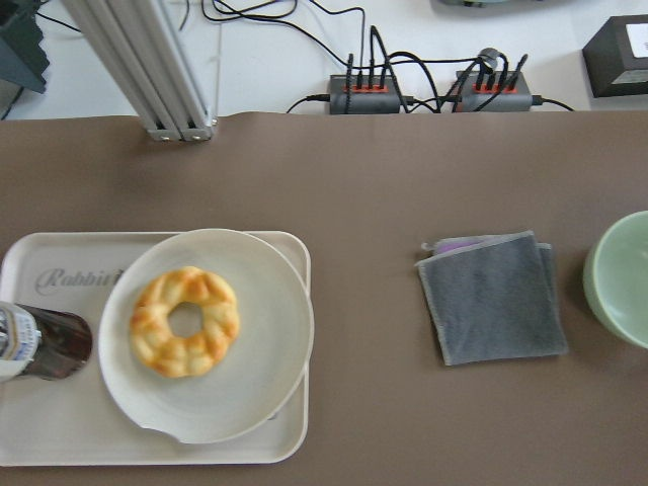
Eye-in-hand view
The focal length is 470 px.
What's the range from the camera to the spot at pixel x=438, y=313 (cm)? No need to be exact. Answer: I'd say 48 centimeters.
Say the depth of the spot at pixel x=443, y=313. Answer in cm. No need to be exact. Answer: It's about 48 centimeters away.
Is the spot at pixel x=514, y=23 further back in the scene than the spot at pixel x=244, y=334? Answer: yes
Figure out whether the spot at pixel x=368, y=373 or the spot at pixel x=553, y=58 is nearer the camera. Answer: The spot at pixel x=368, y=373 is nearer the lens.
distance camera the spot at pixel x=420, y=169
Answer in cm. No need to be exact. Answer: Maybe 52 centimeters.
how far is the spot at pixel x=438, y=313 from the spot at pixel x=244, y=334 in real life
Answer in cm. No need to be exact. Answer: I'd say 20 centimeters.
